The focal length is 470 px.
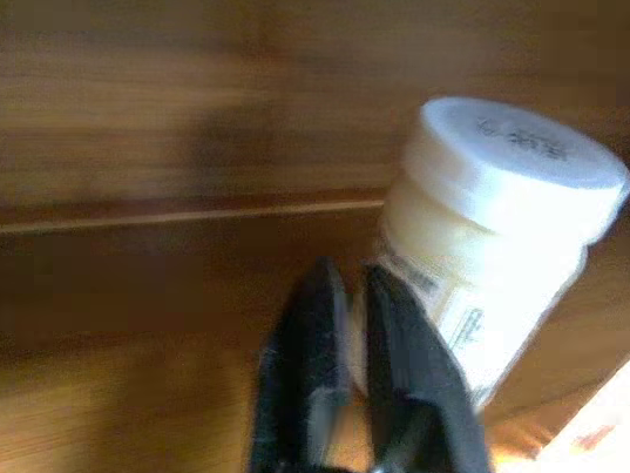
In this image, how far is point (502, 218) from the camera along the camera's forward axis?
0.105m

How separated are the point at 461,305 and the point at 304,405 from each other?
66 millimetres

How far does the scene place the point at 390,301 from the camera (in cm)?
9.4

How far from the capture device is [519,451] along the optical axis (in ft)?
0.518

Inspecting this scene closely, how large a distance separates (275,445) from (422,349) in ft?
0.100

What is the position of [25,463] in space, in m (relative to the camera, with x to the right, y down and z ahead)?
(-0.078, 0.061, 0.122)

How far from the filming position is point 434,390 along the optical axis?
0.073 m

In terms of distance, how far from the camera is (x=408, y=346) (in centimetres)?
8.1

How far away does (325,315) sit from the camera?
3.35 inches

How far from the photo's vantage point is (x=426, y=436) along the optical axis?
0.237 feet

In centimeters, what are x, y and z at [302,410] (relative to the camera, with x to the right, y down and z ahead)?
(-0.2, 2.6, 6.9)

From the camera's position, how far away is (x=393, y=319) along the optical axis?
0.088 metres

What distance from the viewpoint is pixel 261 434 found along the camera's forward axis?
0.070 meters

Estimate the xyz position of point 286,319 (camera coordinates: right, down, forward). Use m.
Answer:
(-0.005, 0.016, 0.090)
